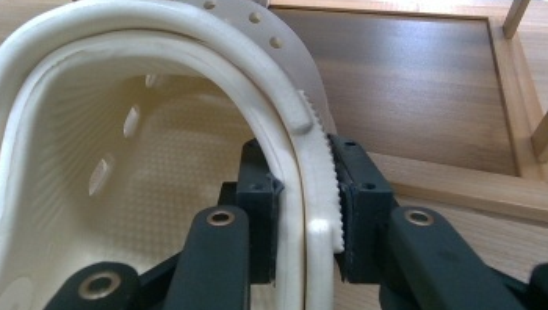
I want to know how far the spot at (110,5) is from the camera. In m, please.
0.077

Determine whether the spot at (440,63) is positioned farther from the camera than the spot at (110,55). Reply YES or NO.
YES.

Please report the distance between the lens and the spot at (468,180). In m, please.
0.187

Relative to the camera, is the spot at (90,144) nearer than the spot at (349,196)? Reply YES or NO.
NO.

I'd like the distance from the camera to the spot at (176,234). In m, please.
0.146

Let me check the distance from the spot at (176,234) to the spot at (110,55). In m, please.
0.087

